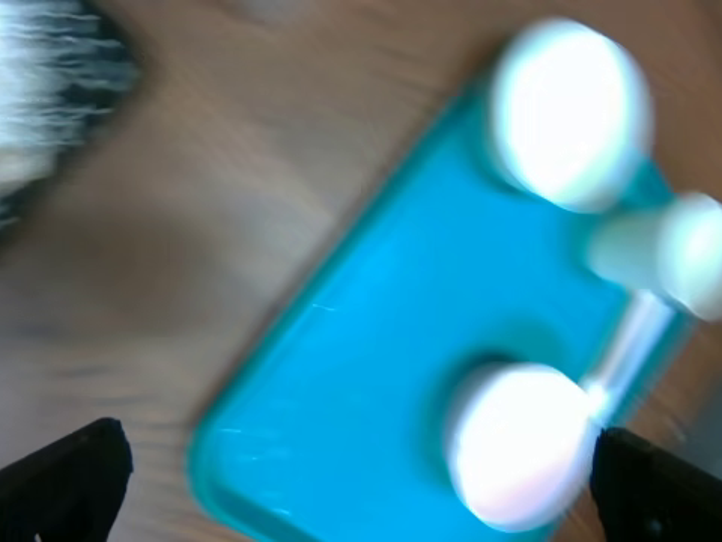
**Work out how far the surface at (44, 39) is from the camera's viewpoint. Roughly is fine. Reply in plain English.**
The depth is 10 inches.

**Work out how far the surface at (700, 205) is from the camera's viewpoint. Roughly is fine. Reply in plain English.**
The depth is 13 inches.

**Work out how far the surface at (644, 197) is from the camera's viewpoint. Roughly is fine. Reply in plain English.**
The depth is 17 inches.

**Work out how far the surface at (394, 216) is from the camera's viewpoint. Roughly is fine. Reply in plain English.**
The depth is 13 inches.

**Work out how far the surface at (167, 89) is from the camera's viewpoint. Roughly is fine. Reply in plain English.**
The depth is 11 inches.

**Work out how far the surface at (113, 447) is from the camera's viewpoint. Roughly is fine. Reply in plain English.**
The depth is 4 inches.

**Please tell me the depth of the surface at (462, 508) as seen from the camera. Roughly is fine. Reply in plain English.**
The surface at (462, 508) sits about 15 inches away.

